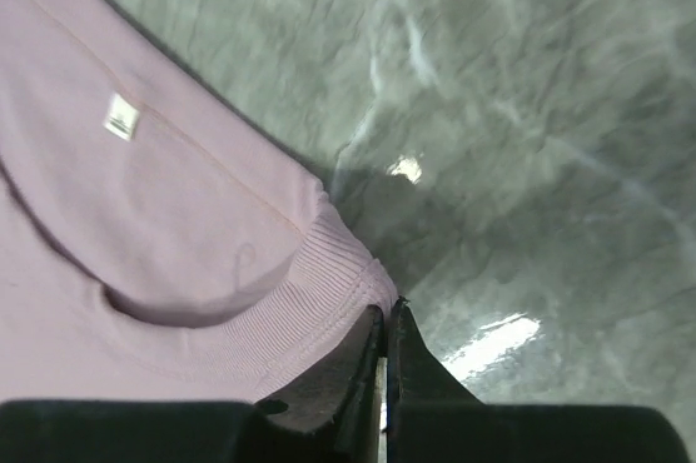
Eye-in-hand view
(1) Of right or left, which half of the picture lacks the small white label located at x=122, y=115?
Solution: right
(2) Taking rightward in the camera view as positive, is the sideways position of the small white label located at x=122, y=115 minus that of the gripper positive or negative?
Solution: negative
